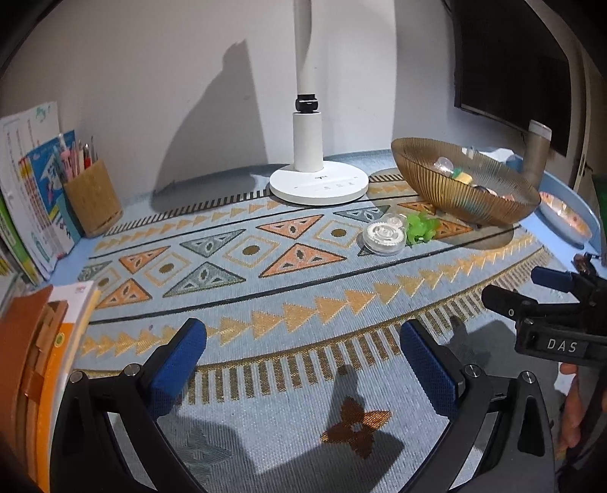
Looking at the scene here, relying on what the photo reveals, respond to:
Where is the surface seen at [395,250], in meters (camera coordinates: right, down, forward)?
(0.098, -0.003, 0.230)

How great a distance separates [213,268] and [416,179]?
264 millimetres

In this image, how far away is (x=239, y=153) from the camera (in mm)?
401

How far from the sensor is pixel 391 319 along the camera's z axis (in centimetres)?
17.1

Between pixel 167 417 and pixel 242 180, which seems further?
pixel 242 180

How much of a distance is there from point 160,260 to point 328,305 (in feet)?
0.658

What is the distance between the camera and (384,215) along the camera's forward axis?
0.270 meters

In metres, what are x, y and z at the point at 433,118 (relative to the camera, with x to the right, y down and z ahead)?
(0.314, -0.320, 0.419)

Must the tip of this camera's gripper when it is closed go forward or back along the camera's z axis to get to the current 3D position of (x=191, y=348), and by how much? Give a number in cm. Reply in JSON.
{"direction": "back", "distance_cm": 3.9}

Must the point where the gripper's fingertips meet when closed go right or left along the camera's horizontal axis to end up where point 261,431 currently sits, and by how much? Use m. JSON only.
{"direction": "left", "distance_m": 0.024}

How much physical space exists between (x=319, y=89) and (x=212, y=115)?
0.660ft

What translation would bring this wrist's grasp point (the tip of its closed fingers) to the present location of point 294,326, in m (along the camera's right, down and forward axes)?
(-0.005, 0.021, 0.042)

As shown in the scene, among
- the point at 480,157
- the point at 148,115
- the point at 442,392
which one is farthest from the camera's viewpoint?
the point at 480,157

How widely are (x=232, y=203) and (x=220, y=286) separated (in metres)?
0.170

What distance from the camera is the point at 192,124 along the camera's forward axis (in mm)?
342

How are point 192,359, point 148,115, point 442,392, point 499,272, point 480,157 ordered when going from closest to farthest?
1. point 442,392
2. point 192,359
3. point 499,272
4. point 148,115
5. point 480,157

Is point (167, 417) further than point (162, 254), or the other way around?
point (162, 254)

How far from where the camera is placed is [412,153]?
0.366 m

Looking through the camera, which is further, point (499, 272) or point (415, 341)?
point (499, 272)

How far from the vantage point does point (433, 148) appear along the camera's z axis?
1.240 ft

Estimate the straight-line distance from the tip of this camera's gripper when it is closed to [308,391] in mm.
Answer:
55

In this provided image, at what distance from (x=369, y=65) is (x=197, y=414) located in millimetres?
558

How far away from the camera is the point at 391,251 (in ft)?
0.754

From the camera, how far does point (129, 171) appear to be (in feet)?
1.154

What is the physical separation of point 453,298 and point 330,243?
0.140m

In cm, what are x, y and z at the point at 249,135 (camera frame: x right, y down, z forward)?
(-9.4, -21.7, 38.4)

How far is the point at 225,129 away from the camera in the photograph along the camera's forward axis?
0.365 metres
